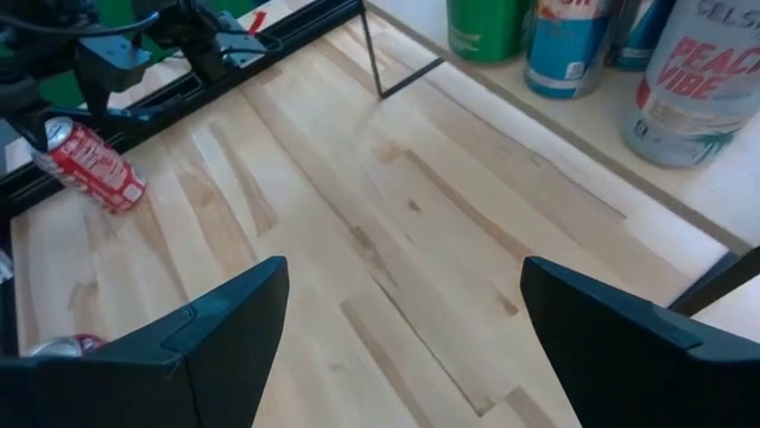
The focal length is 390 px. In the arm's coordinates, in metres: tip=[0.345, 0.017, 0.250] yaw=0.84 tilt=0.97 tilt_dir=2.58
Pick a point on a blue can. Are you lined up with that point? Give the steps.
Blue can: at (626, 55)
Where the gripper would land, going straight down: (469, 403)
Error right in the image ≈ 0.145 m
Error up in the image ≈ 0.200 m
Image right, in the arm's axes = (cos(yaw), sin(yaw)) = (cos(0.84), sin(0.84)) = (0.667, 0.745)
Image up, in the arm's axes = (-sin(yaw), cos(yaw)) = (-0.745, 0.667)
Move = error right × image right + error up × image up = 0.145 × (0.667, 0.745) + 0.200 × (-0.745, 0.667) = (-0.052, 0.241) m
New position = tip + move = (0.345, 0.017) + (-0.052, 0.241) = (0.293, 0.258) m
Distance to move = √((-0.052)² + 0.241²) = 0.247 m
Lined up (within 0.02 m)? 0.247 ≥ 0.02, so no
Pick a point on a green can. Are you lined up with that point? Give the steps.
Green can: at (489, 23)
Where the gripper would land, going straight down: (469, 403)
Error right in the image ≈ 0.053 m
Error up in the image ≈ 0.222 m
Image right, in the arm's axes = (cos(yaw), sin(yaw)) = (cos(0.84), sin(0.84)) = (0.667, 0.745)
Image up, in the arm's axes = (-sin(yaw), cos(yaw)) = (-0.745, 0.667)
Move = error right × image right + error up × image up = 0.053 × (0.667, 0.745) + 0.222 × (-0.745, 0.667) = (-0.130, 0.188) m
New position = tip + move = (0.345, 0.017) + (-0.130, 0.188) = (0.215, 0.205) m
Distance to move = √((-0.130)² + 0.188²) = 0.229 m
Lined up (within 0.02 m)? 0.229 ≥ 0.02, so no
